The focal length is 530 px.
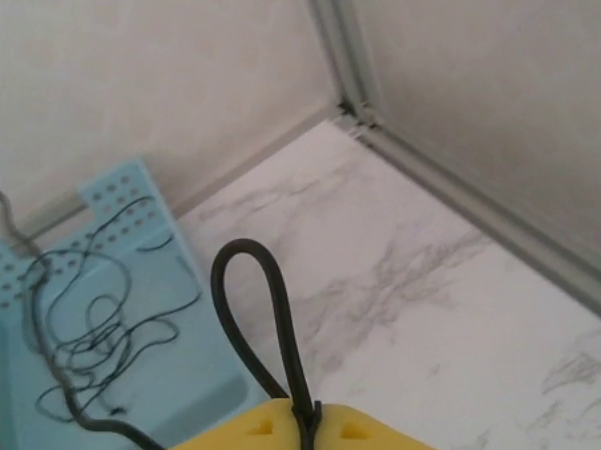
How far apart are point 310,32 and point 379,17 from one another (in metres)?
0.082

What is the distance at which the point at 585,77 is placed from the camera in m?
0.322

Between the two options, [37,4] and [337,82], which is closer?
[37,4]

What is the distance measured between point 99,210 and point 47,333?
0.401 feet

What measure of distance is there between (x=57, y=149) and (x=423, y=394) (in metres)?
0.372

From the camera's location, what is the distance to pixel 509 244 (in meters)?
0.396

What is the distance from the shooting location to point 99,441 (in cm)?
39.0

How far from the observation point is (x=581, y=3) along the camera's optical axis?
0.957 feet

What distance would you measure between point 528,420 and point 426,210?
7.30 inches

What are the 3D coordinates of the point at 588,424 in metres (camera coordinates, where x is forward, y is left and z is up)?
(0.298, -0.166, -0.115)

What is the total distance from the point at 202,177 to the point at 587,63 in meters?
0.379

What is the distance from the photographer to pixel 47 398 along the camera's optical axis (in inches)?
16.94

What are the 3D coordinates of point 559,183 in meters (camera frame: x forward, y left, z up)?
(0.401, -0.199, 0.032)

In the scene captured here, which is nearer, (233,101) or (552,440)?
(552,440)

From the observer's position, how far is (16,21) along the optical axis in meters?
0.402

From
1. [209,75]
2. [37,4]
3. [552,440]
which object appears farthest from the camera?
[209,75]

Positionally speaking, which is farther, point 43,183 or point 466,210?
point 43,183

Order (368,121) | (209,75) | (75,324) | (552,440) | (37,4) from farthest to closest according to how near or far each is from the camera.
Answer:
1. (368,121)
2. (209,75)
3. (75,324)
4. (37,4)
5. (552,440)

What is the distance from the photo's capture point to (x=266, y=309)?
42.4 cm

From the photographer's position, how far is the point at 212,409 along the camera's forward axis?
14.90 inches

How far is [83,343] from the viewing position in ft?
1.464

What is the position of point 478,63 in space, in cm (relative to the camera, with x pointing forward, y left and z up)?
(40.5, -13.7, 12.5)

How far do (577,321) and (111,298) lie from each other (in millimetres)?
381
